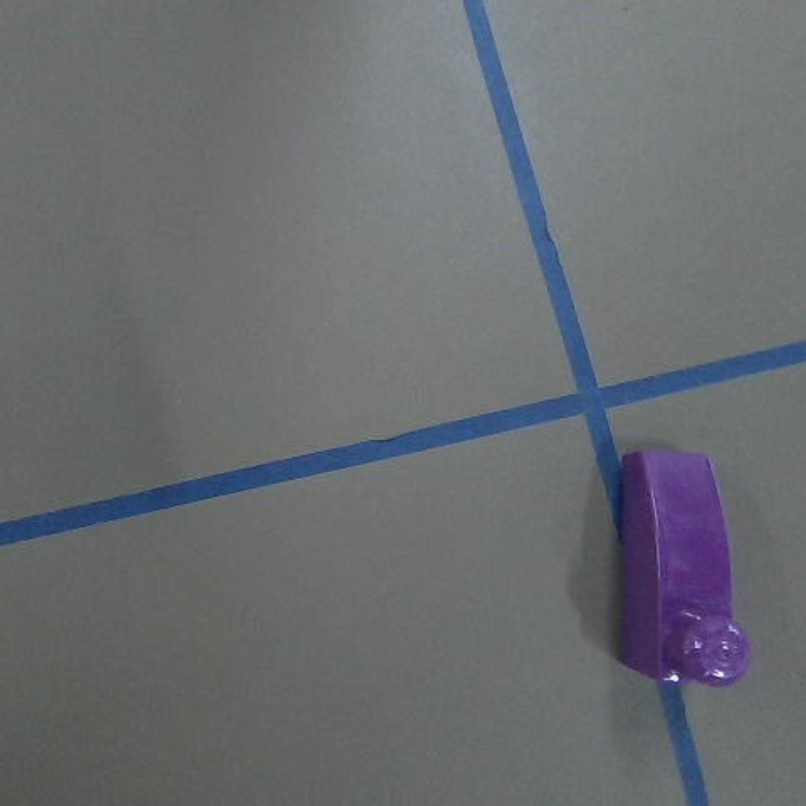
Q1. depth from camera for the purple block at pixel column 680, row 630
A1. About 30.9 centimeters

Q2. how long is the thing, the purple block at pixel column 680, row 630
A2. About 9.2 centimeters

